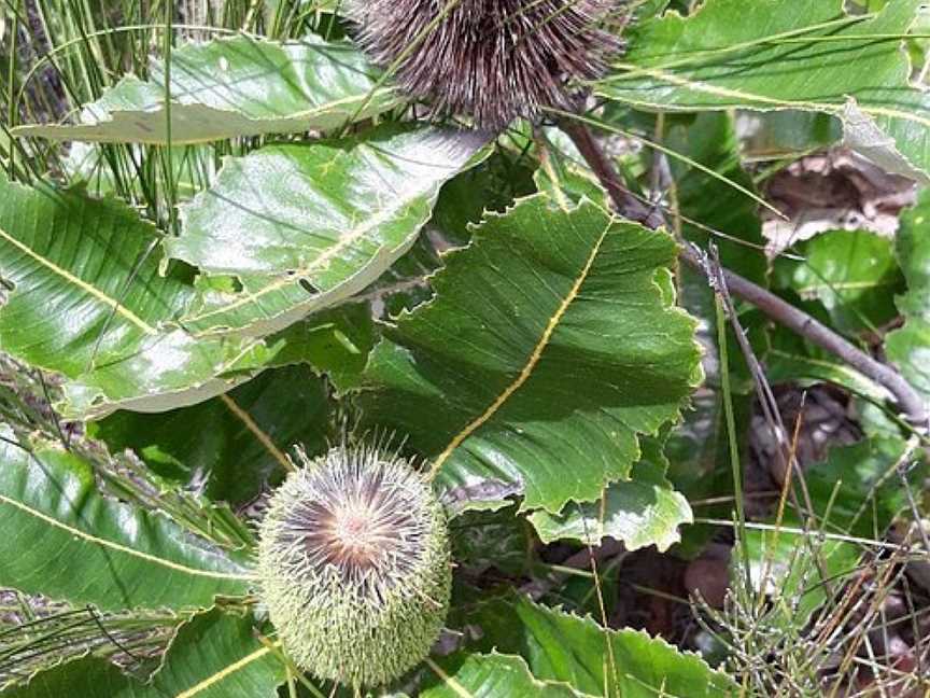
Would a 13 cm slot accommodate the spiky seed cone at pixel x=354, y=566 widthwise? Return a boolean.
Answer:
true
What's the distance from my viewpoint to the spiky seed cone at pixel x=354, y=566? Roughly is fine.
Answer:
approx. 57 cm
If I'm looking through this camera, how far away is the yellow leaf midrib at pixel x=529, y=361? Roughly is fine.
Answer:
approx. 57 cm
